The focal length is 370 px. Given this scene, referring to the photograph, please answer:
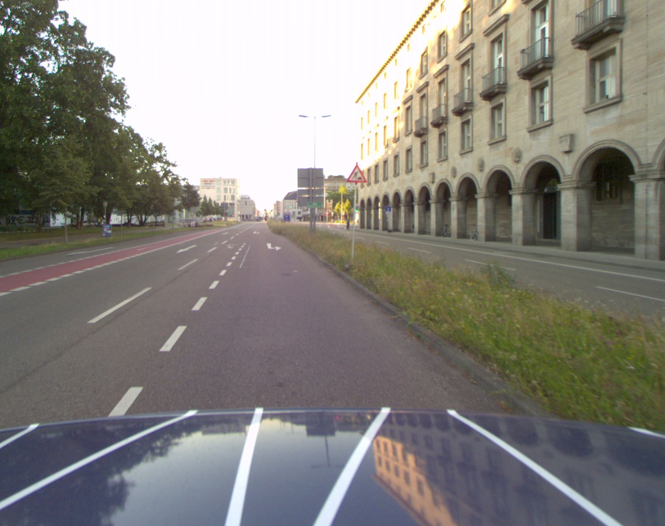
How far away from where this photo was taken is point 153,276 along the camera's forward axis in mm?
10528

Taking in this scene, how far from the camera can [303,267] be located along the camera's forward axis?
1241cm

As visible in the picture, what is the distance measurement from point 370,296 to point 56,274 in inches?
392

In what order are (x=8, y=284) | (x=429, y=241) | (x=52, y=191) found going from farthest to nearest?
(x=429, y=241), (x=52, y=191), (x=8, y=284)

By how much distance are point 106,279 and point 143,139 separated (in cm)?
5105

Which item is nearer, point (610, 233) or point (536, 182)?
point (610, 233)

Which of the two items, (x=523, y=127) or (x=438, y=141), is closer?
(x=523, y=127)

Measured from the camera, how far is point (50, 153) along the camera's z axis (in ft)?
65.7

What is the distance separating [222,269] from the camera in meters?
12.0

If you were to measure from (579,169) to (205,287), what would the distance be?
18.6 m

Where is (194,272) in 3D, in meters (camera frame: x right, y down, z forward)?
(-4.47, 0.30, 11.43)

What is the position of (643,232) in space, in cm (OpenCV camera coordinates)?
(1162, -133, 1712)

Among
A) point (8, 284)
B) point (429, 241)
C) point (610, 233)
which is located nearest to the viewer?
point (8, 284)

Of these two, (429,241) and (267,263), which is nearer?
(267,263)

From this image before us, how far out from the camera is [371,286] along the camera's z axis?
7875mm

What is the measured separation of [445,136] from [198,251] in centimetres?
2372

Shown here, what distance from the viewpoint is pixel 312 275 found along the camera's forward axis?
10840 millimetres

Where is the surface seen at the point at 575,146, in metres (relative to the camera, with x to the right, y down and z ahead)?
(11.04, -5.61, 19.77)

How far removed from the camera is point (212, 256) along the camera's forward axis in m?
15.8

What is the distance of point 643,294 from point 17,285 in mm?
15674

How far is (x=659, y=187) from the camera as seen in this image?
16.4 m

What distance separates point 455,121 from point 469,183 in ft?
16.0

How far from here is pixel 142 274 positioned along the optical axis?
10806 millimetres
